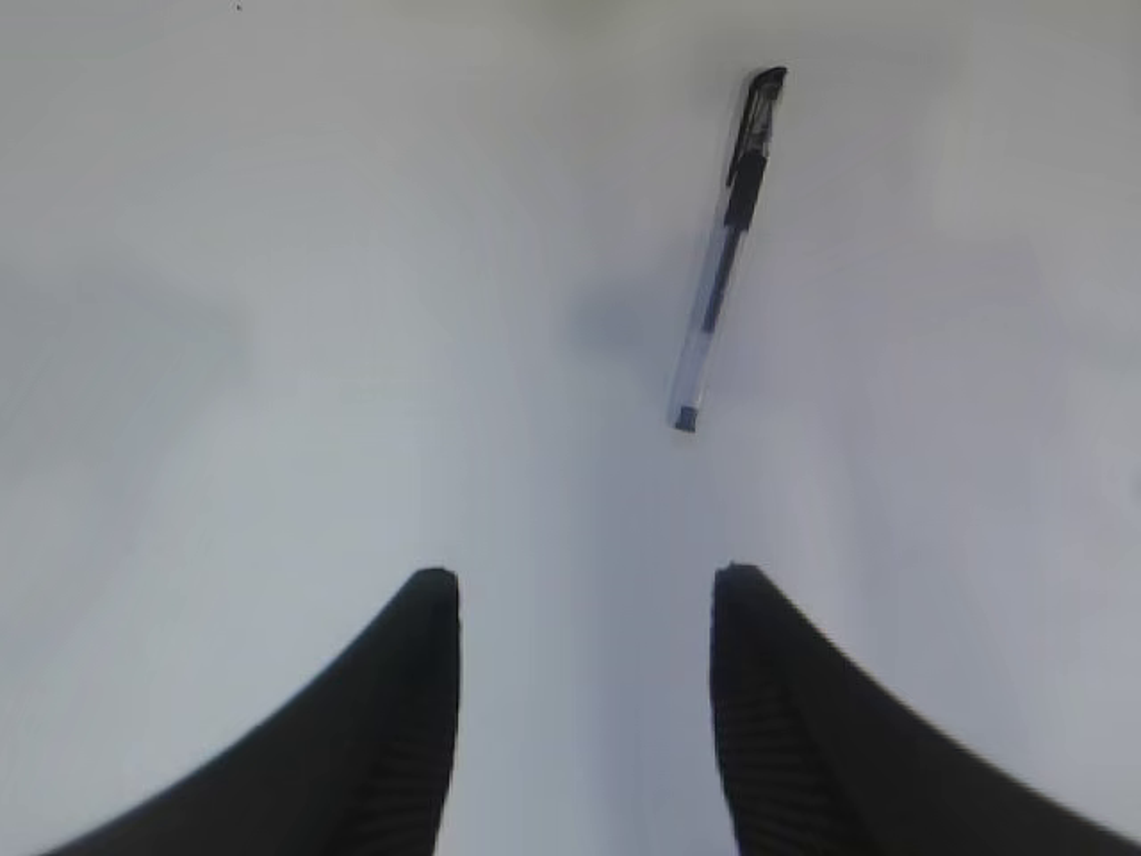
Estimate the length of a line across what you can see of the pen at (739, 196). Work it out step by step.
True size ≈ 14.9 cm
Edge pixels: (681, 430), (772, 69)
Size in pixels = √((772 − 681)² + (430 − 69)²) = 372 px
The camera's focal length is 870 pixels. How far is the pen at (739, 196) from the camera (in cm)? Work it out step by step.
Depth = focal length × true size ÷ size in pixels = 870 × 14.9 ÷ 372 = 34.8 cm
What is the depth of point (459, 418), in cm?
32.5
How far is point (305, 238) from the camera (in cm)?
32.5
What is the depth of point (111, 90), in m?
0.321
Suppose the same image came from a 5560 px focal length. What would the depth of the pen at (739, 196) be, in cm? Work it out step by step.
Depth = focal length × true size ÷ size in pixels = 5560 × 14.9 ÷ 372 = 222.7 cm
